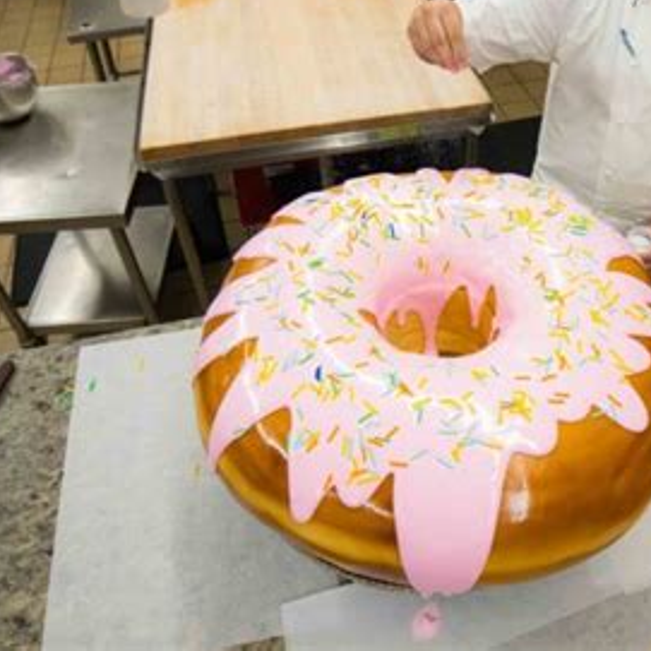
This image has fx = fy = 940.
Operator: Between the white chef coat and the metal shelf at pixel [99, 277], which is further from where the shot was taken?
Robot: Farther: the metal shelf
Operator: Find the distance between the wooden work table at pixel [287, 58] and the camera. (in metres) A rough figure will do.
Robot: That's 2.6 meters.
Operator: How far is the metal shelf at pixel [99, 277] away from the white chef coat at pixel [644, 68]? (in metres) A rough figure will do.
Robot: ~2.1 meters
